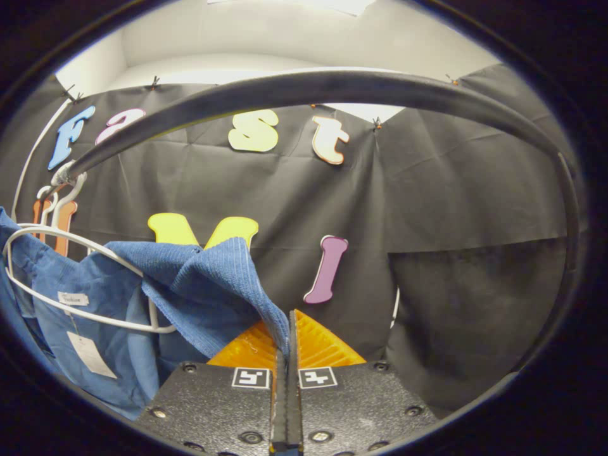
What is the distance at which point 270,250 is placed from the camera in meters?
0.659

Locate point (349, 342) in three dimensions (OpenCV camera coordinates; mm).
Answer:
(216, 569, 751)

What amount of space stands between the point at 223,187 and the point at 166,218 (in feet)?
0.709

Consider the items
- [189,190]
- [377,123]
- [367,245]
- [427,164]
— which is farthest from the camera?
[377,123]

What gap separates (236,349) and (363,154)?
1.053 m

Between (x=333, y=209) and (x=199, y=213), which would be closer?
(x=199, y=213)

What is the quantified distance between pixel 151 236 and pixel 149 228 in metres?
0.031

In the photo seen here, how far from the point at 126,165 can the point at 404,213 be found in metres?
1.080

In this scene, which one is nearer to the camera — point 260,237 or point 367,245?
point 260,237

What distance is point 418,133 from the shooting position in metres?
0.705

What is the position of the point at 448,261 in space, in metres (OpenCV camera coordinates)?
(0.500, 0.123, 0.561)

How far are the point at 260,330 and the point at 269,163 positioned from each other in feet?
2.273

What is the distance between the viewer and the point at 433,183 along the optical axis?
25.19 inches

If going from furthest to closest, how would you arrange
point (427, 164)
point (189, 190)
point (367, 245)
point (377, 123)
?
point (377, 123), point (367, 245), point (427, 164), point (189, 190)

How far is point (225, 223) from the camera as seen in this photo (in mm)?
600

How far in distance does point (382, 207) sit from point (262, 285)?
2.168 feet

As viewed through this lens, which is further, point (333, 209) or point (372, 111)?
point (372, 111)

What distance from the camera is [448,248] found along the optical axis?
1.837 ft

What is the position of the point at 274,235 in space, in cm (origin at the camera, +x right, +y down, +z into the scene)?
(-9.8, 3.0, 67.2)

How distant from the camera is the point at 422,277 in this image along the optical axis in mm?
673

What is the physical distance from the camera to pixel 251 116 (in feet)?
2.336

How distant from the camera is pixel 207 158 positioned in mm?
602

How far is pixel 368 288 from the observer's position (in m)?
0.815
